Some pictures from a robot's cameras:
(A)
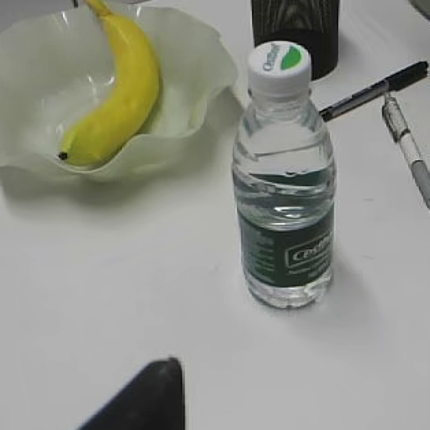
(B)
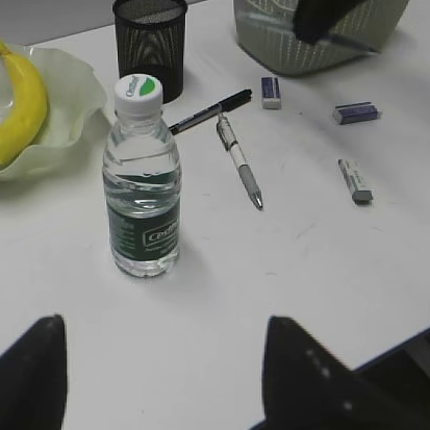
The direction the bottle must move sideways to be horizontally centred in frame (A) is left.
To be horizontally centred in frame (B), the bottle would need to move right.
